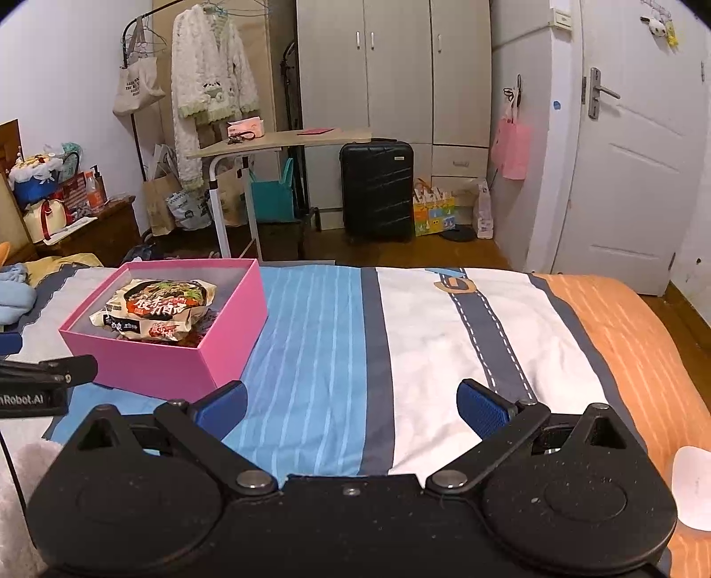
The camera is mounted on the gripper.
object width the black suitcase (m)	0.35
